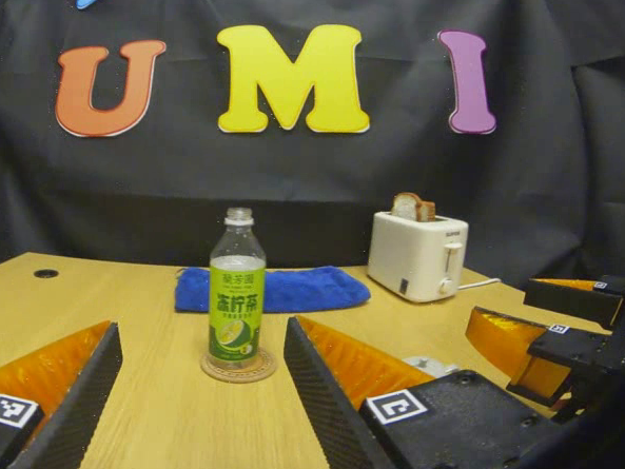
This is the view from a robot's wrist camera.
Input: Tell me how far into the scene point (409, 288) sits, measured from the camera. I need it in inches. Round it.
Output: roughly 23 inches
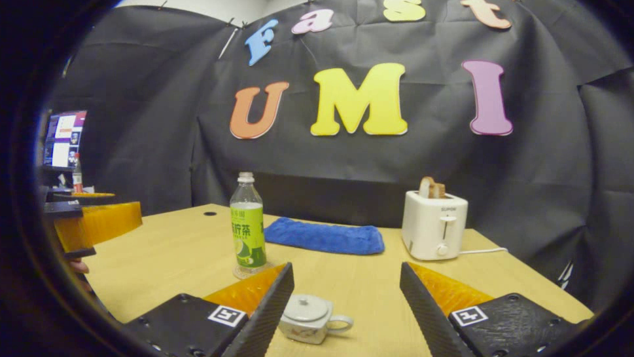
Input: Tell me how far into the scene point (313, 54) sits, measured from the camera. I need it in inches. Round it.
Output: roughly 31 inches
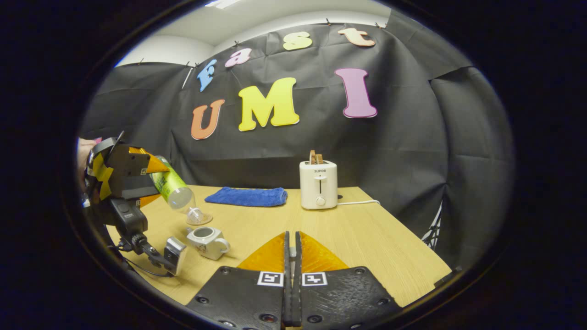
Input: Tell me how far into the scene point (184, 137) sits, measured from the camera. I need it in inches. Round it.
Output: roughly 34 inches
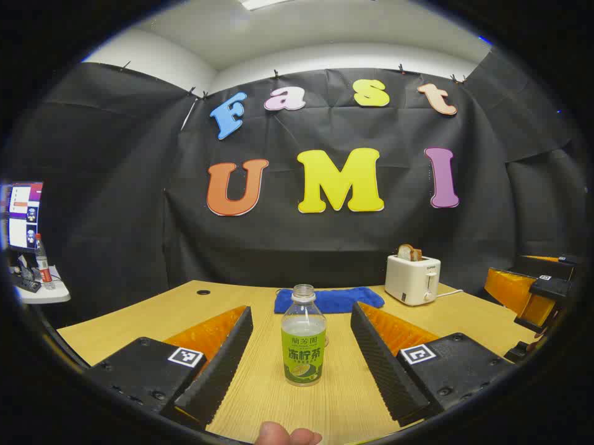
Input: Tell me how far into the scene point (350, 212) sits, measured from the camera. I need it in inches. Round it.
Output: roughly 28 inches
